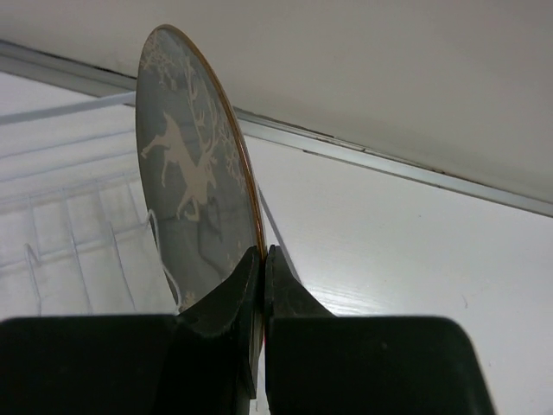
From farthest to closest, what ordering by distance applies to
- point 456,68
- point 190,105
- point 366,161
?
point 366,161 > point 456,68 > point 190,105

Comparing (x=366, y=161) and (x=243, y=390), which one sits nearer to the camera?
(x=243, y=390)

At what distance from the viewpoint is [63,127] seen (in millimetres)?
386

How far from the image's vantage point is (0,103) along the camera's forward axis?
1.245 ft

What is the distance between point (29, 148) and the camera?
14.45 inches

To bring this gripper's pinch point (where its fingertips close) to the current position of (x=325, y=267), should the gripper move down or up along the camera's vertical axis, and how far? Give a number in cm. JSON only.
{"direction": "down", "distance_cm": 4.6}

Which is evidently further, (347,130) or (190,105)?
(347,130)

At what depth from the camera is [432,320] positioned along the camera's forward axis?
0.033 meters

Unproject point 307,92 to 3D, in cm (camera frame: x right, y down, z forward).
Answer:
(3.5, -14.4, 41.7)

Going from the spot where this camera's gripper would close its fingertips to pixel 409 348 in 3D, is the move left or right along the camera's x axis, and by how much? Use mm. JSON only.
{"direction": "right", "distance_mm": 17}

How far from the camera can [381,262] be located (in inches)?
16.17

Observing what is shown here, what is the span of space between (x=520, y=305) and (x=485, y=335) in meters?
0.076

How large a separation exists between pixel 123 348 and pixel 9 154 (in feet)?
1.415

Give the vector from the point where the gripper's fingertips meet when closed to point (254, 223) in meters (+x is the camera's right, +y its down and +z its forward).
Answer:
(-0.005, -0.013, -0.001)

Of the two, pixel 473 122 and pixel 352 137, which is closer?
pixel 473 122

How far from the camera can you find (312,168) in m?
0.446

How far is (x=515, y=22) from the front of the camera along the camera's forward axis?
30.7cm

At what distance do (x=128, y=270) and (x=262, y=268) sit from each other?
266mm

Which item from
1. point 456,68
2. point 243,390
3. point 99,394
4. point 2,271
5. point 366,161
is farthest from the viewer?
point 366,161

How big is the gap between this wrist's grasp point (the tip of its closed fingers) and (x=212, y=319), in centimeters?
7.7

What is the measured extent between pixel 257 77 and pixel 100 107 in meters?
0.193

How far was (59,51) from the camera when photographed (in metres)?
0.412

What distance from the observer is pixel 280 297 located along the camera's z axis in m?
0.088

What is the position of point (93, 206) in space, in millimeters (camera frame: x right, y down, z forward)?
(-194, -4, 358)

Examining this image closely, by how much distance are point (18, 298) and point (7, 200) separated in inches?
4.07

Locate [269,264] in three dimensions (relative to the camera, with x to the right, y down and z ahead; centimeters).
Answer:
(-0.3, 1.9, 11.7)

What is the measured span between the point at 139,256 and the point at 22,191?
0.452ft
